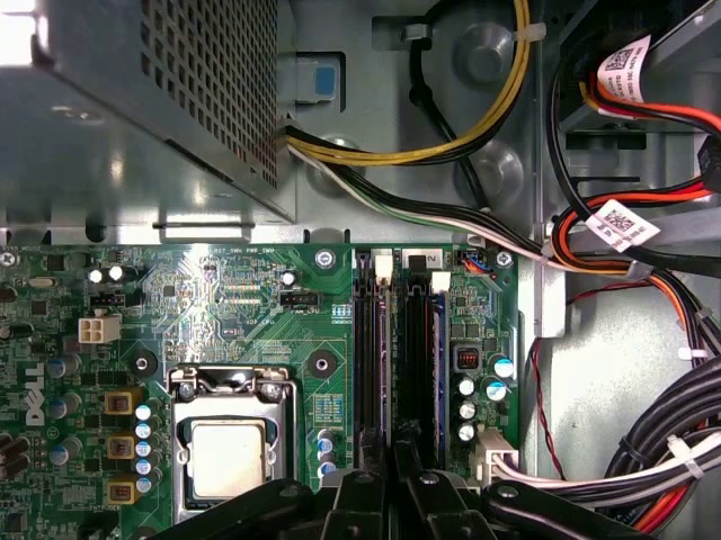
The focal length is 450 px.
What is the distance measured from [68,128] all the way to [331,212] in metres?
0.14

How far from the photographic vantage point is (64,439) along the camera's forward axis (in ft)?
0.61

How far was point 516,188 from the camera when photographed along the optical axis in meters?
0.19

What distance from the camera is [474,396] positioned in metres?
0.17

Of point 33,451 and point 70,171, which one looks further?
point 33,451

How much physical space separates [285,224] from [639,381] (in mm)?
171

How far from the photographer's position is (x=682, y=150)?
18.4 centimetres

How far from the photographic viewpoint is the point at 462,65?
0.19m

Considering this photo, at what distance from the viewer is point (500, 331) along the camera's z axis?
182 millimetres

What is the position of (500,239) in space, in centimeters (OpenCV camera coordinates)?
(5.5, -1.4, 17.4)

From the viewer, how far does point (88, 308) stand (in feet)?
0.61

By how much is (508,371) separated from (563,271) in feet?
0.16

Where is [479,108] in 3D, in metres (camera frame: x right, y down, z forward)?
(0.052, -0.072, 0.191)

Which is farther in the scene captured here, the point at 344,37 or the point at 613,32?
the point at 344,37

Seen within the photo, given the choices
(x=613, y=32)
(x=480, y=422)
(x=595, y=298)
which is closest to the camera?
(x=613, y=32)

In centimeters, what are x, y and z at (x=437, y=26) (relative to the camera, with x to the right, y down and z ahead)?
(3.4, -10.8, 19.1)

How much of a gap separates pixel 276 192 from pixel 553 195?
4.54 inches

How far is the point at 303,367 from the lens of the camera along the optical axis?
183mm

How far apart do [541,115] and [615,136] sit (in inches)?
1.27

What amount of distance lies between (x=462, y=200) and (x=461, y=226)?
0.058 feet

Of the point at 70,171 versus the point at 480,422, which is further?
the point at 480,422

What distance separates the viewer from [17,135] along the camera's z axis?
6.5 centimetres

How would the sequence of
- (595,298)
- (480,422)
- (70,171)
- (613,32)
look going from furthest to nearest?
(595,298)
(480,422)
(613,32)
(70,171)
